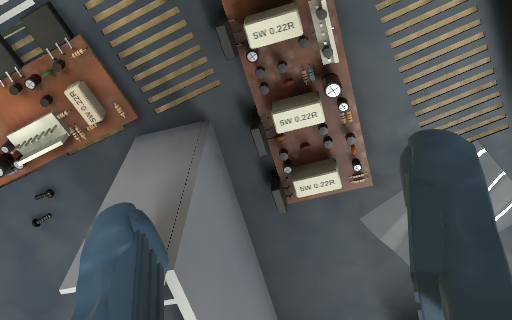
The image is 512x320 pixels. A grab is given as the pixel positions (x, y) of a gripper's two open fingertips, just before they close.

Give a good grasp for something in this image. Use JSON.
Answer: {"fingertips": [[1, 94], [82, 55]]}

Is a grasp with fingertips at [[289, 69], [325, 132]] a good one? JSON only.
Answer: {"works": true}

